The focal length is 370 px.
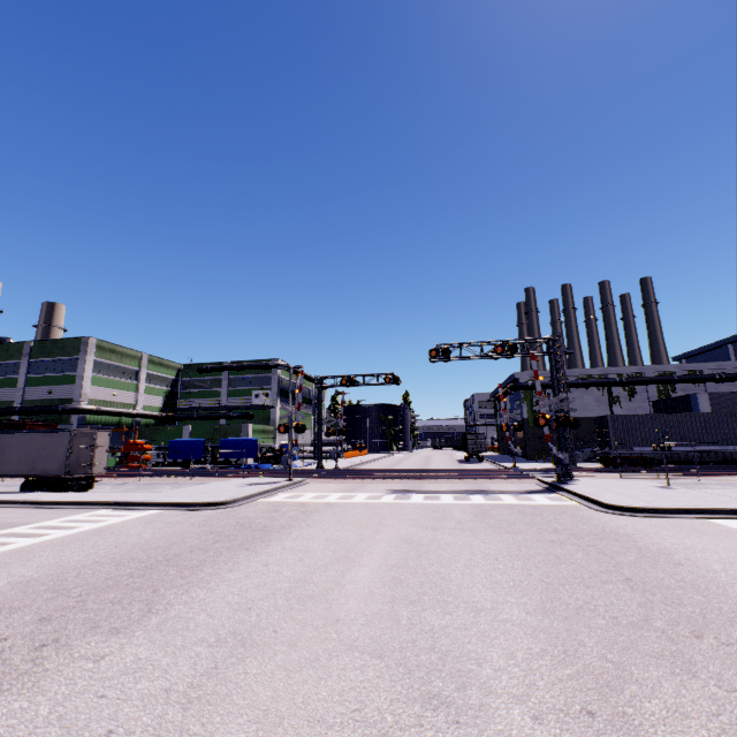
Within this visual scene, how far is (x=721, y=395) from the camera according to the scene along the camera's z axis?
3488 cm

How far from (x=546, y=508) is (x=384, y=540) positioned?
7.92 meters

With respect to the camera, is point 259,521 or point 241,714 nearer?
point 241,714

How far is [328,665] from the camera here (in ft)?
14.9

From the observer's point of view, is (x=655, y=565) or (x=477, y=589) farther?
(x=655, y=565)

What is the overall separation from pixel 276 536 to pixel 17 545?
23.7 feet

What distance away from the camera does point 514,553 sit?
29.1 feet

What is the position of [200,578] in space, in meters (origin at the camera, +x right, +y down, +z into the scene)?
(-3.44, 4.31, 7.56)

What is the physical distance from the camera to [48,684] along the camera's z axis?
426 cm

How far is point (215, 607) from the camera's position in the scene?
6.21 meters

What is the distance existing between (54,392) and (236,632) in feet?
164

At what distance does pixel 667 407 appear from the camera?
39875mm

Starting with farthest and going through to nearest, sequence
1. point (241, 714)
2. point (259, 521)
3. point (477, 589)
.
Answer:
point (259, 521)
point (477, 589)
point (241, 714)

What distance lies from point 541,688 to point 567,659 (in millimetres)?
773

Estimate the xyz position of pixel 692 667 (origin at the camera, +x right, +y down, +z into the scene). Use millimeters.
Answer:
(3842, 3542, 4367)

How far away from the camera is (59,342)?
142ft

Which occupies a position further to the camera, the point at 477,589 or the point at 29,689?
the point at 477,589

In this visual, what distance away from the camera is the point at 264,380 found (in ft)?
181

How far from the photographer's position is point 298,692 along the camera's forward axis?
4.05m

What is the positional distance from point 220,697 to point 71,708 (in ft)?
4.95

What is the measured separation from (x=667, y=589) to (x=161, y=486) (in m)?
27.3

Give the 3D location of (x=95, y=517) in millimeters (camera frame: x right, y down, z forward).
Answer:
(-10628, 5795, 14320)

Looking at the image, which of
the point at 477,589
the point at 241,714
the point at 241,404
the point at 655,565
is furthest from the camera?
the point at 241,404
